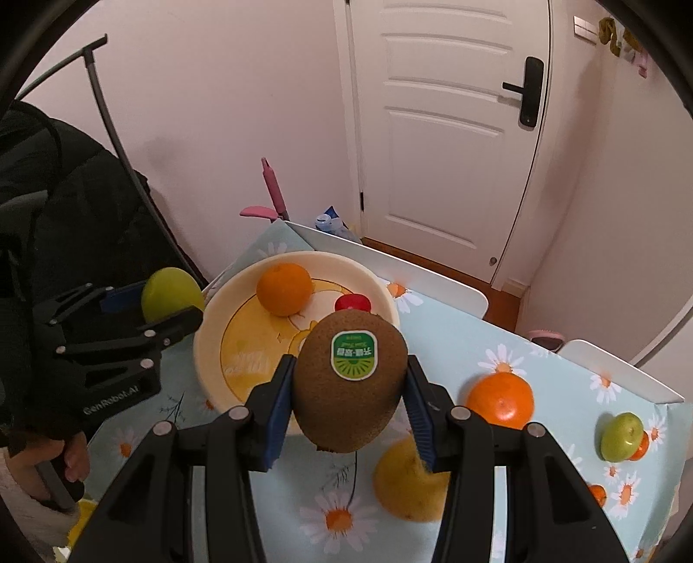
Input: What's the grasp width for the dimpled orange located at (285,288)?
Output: 5.6 centimetres
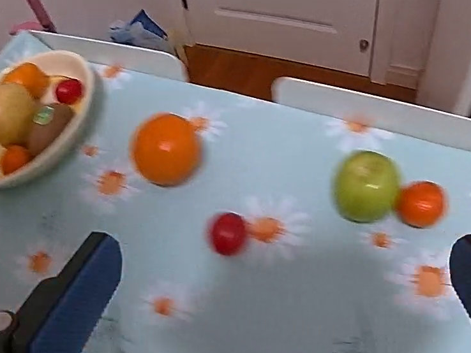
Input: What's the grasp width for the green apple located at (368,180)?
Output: 4.8 centimetres
